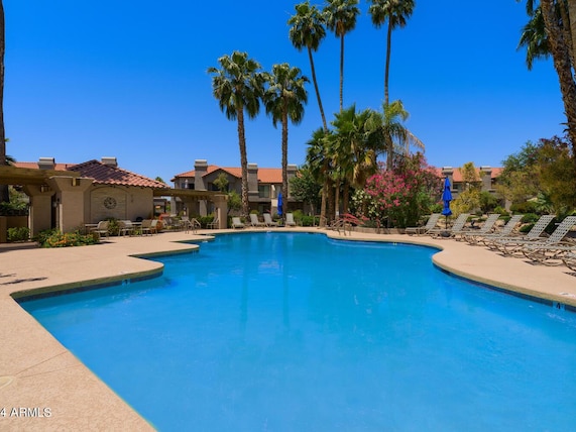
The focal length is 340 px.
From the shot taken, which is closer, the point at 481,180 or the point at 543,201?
the point at 543,201

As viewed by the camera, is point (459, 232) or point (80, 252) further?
point (459, 232)

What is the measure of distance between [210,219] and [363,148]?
13.1 meters

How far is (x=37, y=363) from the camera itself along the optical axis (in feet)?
11.2

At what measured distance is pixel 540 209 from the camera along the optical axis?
927 inches

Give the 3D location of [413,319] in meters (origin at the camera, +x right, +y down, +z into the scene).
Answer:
(2.32, 1.91, 6.24)

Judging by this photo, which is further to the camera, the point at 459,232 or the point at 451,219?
the point at 451,219

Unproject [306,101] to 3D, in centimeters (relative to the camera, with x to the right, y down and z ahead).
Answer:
(152, -938, 2790)

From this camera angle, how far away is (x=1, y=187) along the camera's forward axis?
1814 cm

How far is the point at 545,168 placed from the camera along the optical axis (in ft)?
52.7

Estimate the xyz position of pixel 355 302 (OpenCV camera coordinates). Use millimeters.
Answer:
(1482, 1878, 7394)

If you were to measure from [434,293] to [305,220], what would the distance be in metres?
20.5

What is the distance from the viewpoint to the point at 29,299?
6662mm

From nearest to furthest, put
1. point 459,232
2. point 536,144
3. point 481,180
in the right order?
point 459,232 < point 536,144 < point 481,180

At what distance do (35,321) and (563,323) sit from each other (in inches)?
318

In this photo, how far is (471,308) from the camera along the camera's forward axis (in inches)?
269

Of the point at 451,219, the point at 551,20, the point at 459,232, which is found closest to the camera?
the point at 551,20

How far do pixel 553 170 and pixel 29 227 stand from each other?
25.5 metres

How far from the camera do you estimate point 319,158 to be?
26.1m

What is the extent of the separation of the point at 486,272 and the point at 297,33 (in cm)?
2525

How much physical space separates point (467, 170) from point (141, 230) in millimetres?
39705

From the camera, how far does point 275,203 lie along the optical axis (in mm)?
39415

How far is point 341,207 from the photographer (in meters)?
33.9
